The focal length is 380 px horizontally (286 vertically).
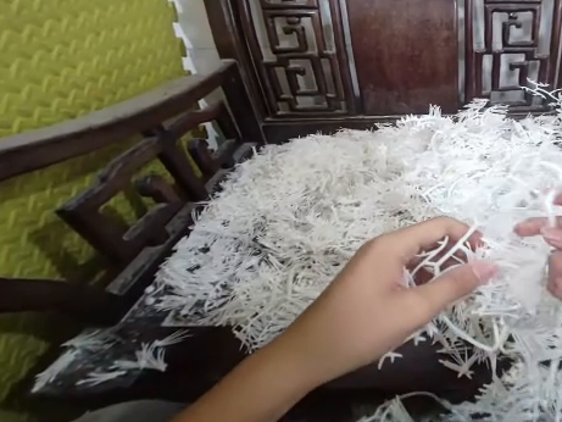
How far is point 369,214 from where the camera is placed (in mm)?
534

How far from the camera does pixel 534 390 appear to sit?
0.264 metres

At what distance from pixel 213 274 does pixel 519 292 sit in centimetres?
40.3

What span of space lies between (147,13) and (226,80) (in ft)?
0.551

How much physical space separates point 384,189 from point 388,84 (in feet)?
0.871

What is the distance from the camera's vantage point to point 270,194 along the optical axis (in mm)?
648

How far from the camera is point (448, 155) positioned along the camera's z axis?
1.731 ft

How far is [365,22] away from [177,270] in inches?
20.88

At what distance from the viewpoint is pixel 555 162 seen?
46.7 centimetres

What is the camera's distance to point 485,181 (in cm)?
47.1

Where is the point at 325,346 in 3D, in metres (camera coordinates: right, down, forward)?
(0.025, 0.088, 0.225)

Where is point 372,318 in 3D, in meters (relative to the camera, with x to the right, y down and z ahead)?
(0.047, 0.073, 0.219)

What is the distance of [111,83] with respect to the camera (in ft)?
2.057

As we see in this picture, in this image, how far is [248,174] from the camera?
0.693m

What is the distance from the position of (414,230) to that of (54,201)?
0.499 meters

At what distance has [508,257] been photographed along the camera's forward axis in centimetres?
23.0

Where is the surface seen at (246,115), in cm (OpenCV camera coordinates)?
(-7.0, -23.5, 76.8)
